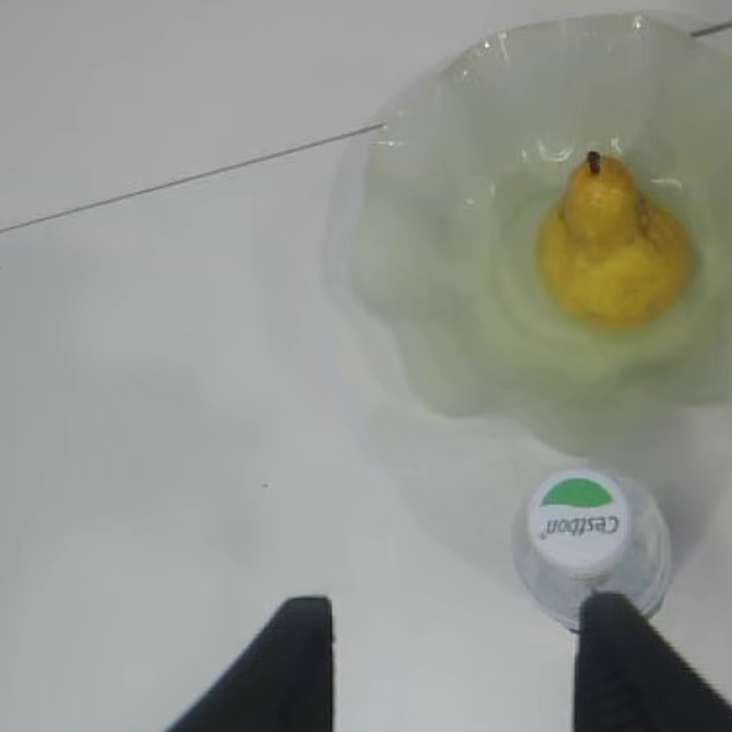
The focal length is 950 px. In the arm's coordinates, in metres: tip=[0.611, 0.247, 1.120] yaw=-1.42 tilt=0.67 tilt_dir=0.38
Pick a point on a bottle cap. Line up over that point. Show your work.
Bottle cap: pixel (577, 511)
Going straight down, the gripper lands at: (571, 687)
Gap right in the image ~ 0.012 m
Gap up in the image ~ 0.050 m
Image right, in the arm's axes = (cos(yaw), sin(yaw)) = (cos(-1.42), sin(-1.42)) = (0.150, -0.989)
Image up, in the arm's axes = (-sin(yaw), cos(yaw)) = (0.989, 0.150)
Move = gap right * image right + gap up * image up = 0.012 * (0.150, -0.989) + 0.050 * (0.989, 0.150) = (0.051, -0.004) m
Goal = tip + move = (0.611, 0.247) + (0.051, -0.004) = (0.662, 0.243) m
Distance to move = sqrt(0.051**2 + (-0.004)**2) = 0.051 m
Lined up to begin with (within 0.02 m)? 0.051 >= 0.02, so no
